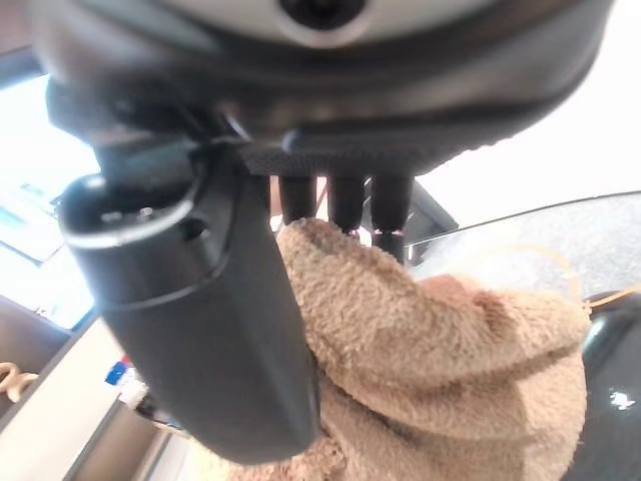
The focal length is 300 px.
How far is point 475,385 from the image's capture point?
85mm

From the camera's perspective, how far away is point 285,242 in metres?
0.085

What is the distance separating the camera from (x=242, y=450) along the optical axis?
2.98 inches

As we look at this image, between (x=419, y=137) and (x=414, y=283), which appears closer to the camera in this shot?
(x=419, y=137)

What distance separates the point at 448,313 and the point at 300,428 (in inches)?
1.91

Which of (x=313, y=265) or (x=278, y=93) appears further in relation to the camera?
(x=313, y=265)

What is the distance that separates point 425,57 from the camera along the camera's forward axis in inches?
1.79

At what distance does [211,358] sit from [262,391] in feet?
0.049

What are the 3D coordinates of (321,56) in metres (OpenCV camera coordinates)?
(0.000, -0.029, 0.045)

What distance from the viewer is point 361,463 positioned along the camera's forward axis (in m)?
0.089

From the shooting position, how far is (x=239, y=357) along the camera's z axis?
0.205ft

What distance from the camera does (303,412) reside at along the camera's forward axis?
77 mm

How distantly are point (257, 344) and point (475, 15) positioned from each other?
0.065 metres

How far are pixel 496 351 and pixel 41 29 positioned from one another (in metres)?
0.114

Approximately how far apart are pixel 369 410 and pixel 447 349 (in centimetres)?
2.9

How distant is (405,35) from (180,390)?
0.075 meters

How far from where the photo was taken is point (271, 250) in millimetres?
66

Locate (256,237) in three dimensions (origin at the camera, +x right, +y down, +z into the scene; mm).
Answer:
(-12, -3, 62)

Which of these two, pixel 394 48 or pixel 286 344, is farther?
pixel 286 344

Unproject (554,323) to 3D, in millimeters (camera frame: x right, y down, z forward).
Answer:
(67, 20, 85)

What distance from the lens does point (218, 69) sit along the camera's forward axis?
0.154 feet
